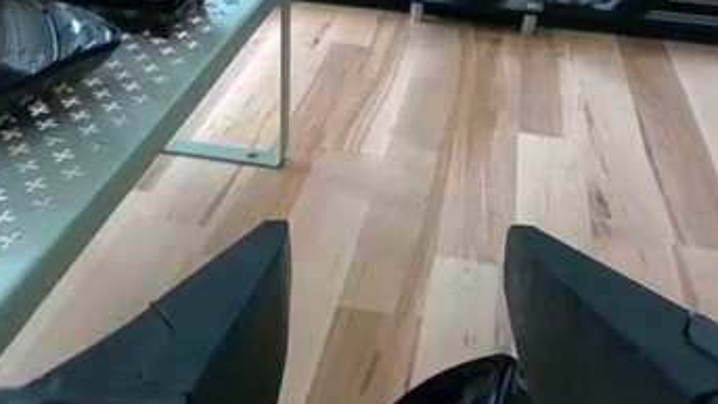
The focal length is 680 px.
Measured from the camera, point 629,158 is four hundred seventy-three millimetres away.
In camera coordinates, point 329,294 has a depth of three hundred fifty-nine millimetres.
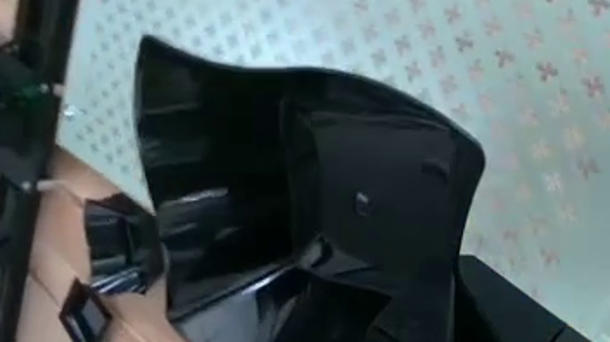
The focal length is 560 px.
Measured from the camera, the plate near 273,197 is one hundred forty-nine millimetres away.
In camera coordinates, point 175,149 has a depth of one hundred fifty-nine millimetres.
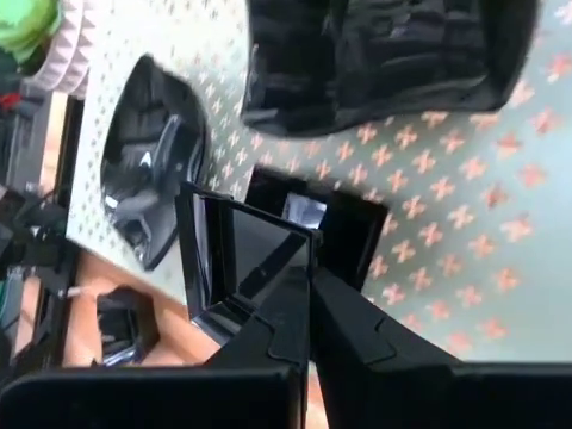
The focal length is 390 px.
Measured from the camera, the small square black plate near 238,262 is one hundred twenty-two millimetres away.
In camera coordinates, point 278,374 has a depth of thirty-four millimetres.
